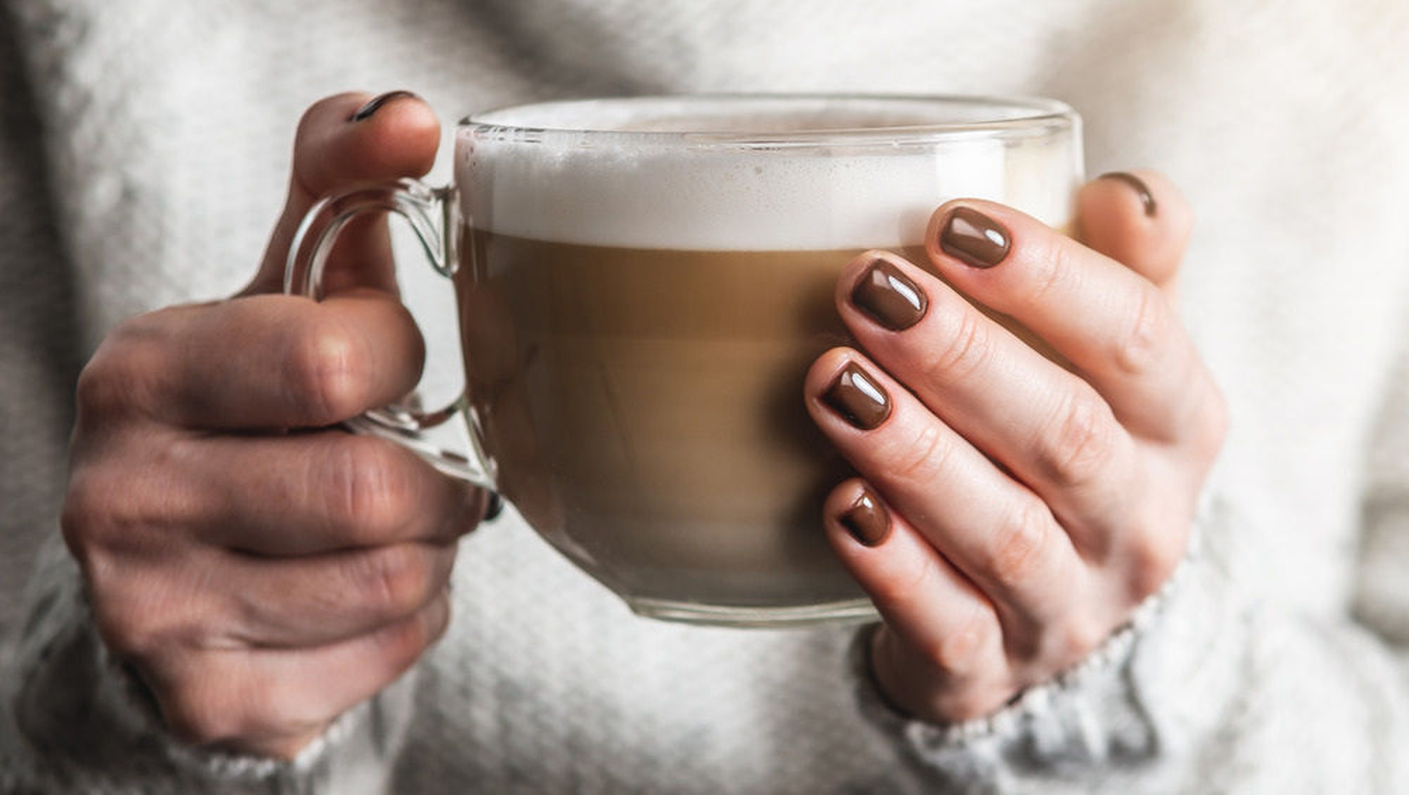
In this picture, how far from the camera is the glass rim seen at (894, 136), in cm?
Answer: It's about 31.3 centimetres away.
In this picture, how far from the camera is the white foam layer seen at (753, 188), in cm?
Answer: It's about 31.5 centimetres away.
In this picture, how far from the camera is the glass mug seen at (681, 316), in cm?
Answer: It's about 32.3 centimetres away.
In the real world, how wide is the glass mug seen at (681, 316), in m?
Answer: Looks like 0.128 metres.
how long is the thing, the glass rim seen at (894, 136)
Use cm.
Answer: Best guess, 11.0 centimetres.
